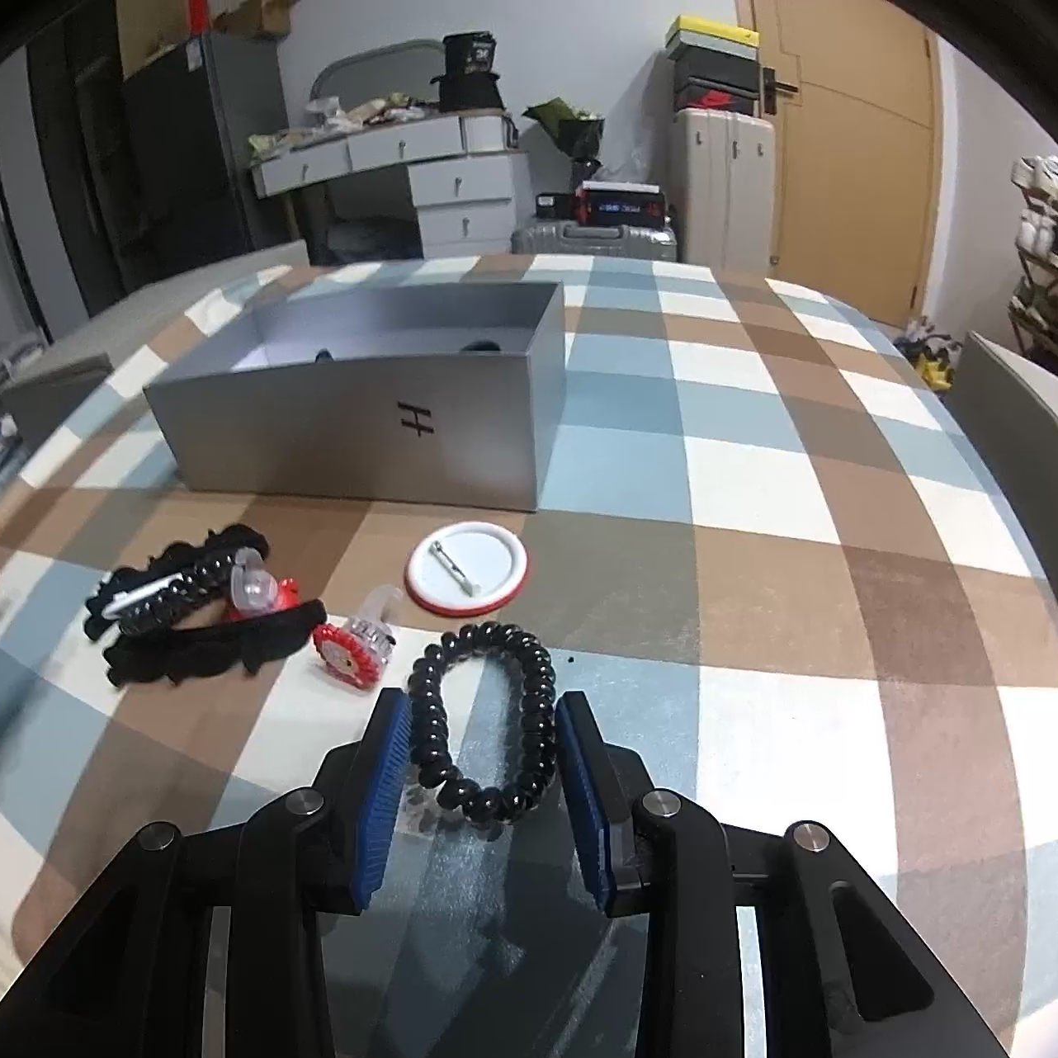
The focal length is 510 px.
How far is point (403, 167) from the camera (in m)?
1.267
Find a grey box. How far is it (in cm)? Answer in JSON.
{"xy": [359, 393], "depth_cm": 16.9}
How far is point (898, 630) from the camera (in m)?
0.135
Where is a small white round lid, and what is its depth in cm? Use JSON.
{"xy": [479, 556], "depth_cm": 17.5}
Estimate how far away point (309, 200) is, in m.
1.628
